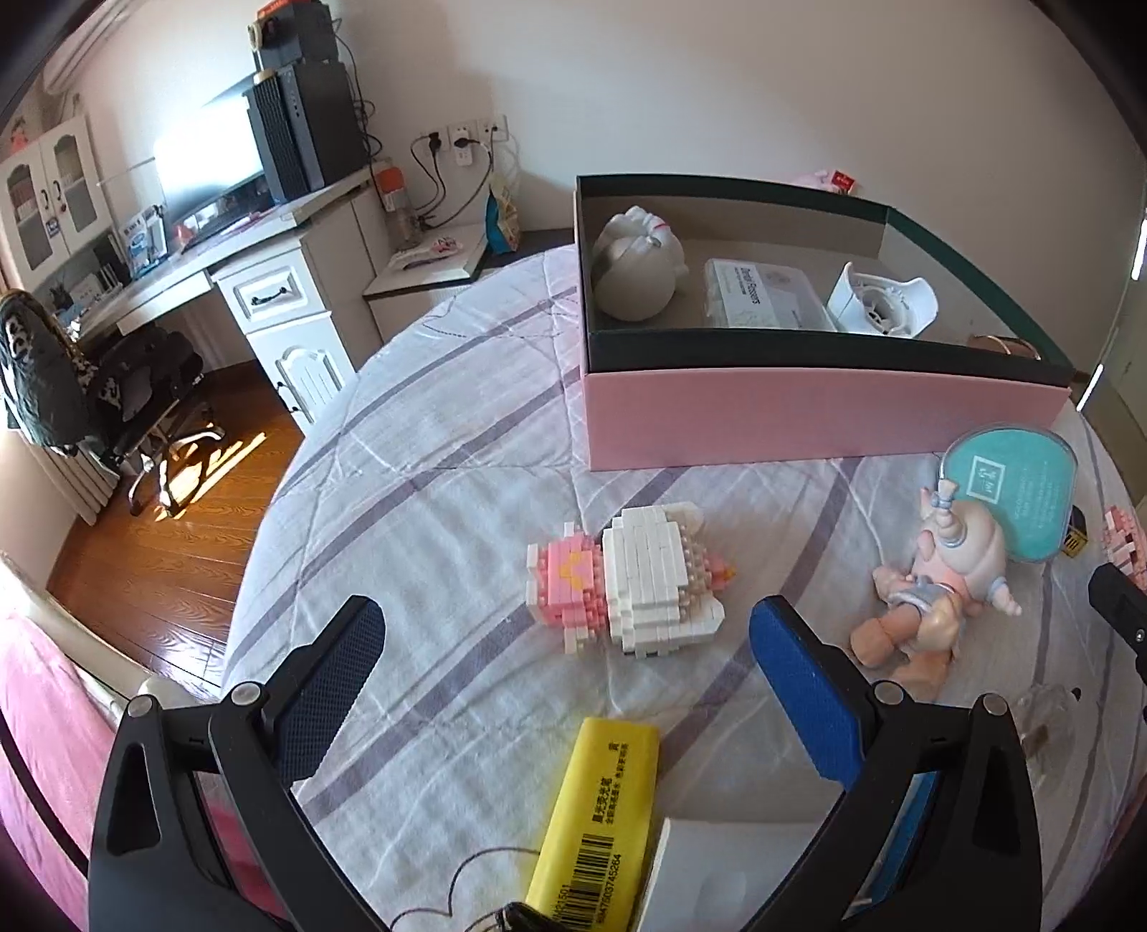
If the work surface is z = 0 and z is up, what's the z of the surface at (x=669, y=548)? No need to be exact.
24 mm
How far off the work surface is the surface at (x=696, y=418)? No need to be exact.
23 mm
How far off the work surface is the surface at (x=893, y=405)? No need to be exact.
29 mm
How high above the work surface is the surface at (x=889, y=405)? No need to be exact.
29 mm
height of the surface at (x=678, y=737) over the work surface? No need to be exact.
0 mm
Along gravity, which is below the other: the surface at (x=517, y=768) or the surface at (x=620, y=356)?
the surface at (x=517, y=768)
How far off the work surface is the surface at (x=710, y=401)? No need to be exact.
31 mm
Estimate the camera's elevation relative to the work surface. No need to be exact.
126 mm
